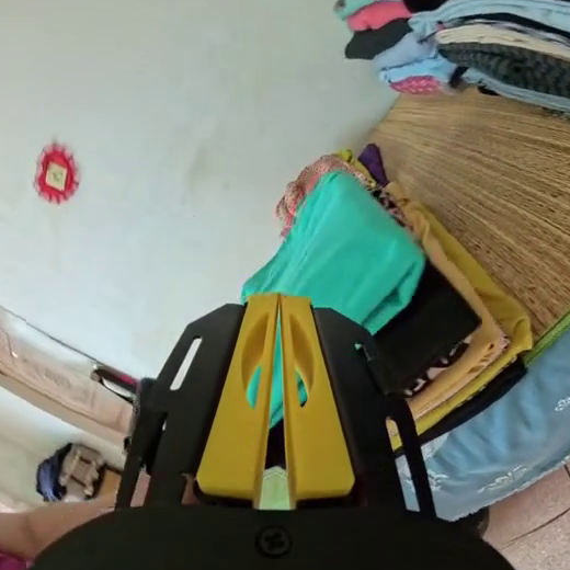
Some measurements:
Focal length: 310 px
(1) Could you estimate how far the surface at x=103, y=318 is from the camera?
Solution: 181 cm
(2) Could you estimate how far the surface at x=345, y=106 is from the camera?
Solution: 125 cm
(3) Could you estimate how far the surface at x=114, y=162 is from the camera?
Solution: 134 cm
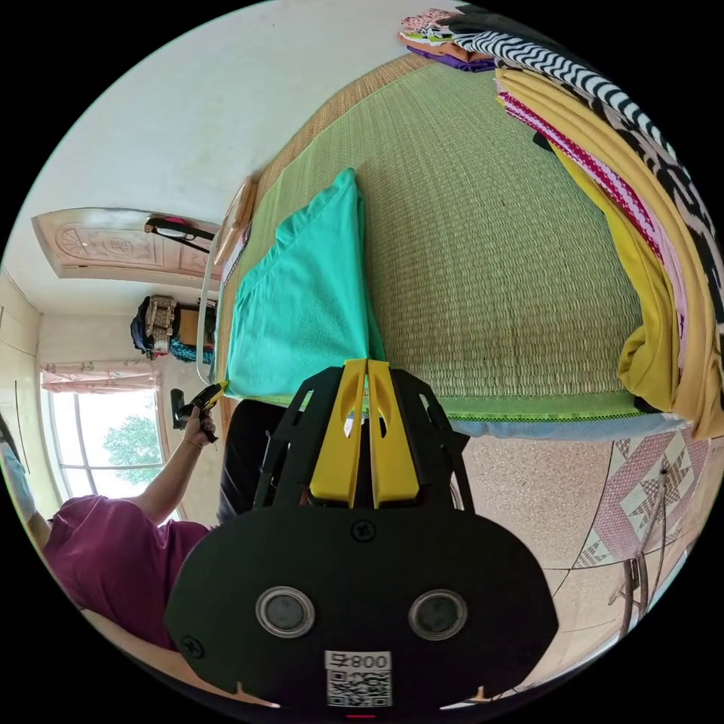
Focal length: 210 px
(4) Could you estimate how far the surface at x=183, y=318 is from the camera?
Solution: 204 cm
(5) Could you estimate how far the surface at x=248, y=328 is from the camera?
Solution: 57 cm
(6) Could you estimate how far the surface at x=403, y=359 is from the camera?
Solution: 25 cm
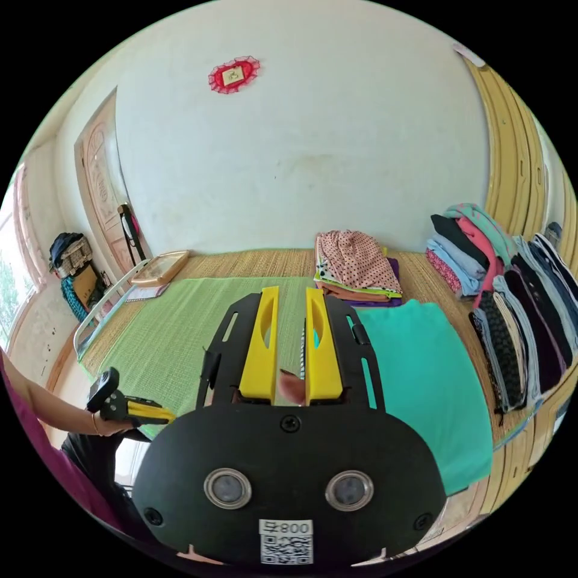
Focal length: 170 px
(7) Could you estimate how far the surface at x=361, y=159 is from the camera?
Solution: 76 cm
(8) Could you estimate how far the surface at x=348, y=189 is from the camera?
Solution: 90 cm
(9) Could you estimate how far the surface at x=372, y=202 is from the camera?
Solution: 93 cm
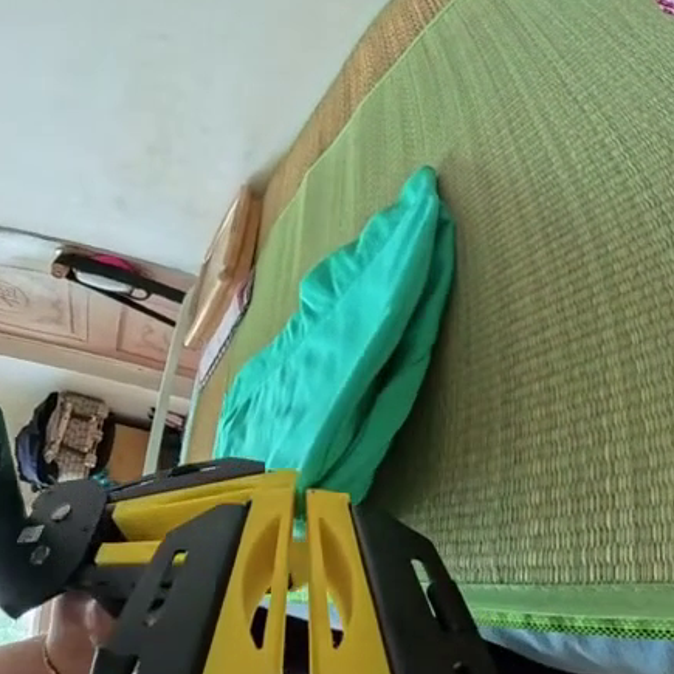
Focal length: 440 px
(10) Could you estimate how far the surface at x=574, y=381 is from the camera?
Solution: 25 cm
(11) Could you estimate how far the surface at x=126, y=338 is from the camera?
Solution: 230 cm
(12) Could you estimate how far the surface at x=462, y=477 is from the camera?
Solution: 29 cm
